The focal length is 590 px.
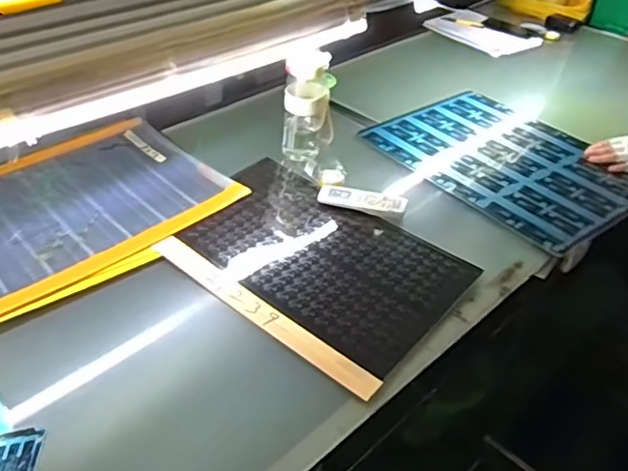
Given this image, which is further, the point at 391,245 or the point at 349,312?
the point at 391,245

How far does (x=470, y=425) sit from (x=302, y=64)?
934 millimetres

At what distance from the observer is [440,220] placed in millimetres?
1161

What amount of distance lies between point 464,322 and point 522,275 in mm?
177

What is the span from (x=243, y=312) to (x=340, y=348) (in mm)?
160

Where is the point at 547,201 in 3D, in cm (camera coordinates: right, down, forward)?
(46.1, -6.9, 124.6)

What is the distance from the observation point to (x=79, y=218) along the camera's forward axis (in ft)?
3.477

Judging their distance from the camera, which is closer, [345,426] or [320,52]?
[345,426]

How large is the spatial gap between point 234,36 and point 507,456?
111.0 centimetres

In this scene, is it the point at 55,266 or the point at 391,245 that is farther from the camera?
the point at 391,245

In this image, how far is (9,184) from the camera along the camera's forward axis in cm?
111.4

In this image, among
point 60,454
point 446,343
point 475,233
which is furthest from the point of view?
point 475,233

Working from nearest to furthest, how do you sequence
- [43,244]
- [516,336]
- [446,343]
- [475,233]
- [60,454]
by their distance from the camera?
[60,454] < [446,343] < [43,244] < [475,233] < [516,336]

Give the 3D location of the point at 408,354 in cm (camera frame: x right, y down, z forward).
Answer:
(13.2, 17.0, 87.9)

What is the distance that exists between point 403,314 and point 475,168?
1.662ft

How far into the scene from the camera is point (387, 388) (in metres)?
0.833

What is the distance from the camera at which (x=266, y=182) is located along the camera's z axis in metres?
1.195

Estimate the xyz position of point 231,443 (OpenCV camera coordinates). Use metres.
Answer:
(-0.108, 0.265, 0.758)

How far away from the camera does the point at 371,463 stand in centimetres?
140.0

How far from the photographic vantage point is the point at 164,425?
77.2cm

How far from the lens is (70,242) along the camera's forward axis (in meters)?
1.008

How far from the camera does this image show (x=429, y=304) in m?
0.978

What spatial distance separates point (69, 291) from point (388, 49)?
4.840 ft
